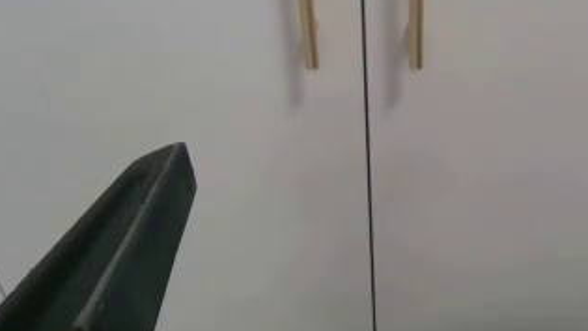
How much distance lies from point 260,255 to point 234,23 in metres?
0.247

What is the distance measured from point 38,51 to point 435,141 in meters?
0.344

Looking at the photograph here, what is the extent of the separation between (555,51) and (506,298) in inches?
11.23

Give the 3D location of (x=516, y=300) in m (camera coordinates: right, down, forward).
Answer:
(0.241, 0.146, 0.629)

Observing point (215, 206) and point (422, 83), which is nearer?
point (422, 83)

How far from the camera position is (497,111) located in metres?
0.507

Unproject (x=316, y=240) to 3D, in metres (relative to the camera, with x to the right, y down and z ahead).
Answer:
(0.024, 0.076, 0.615)

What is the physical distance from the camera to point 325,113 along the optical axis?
0.532 meters

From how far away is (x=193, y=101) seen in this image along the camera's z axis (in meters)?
0.543

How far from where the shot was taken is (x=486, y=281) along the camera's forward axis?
618mm

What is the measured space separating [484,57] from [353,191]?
0.176 meters

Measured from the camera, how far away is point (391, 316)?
2.187 ft

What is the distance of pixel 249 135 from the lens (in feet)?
1.820

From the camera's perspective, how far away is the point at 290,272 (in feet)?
2.113

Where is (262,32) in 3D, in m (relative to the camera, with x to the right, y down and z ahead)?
(-0.024, -0.106, 0.499)

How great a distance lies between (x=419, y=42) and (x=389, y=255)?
0.802 feet

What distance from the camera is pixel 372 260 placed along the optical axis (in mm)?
621

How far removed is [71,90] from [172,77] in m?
0.092

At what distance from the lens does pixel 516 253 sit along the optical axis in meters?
0.592

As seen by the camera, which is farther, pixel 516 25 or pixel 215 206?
pixel 215 206

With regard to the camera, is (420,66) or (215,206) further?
(215,206)
